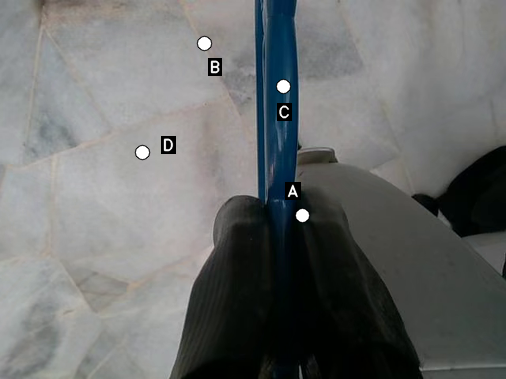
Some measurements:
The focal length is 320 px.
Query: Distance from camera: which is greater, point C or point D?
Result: point D
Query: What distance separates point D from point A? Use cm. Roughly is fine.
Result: approx. 59 centimetres
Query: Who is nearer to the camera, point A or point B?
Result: point A
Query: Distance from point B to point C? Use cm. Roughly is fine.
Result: approx. 56 centimetres
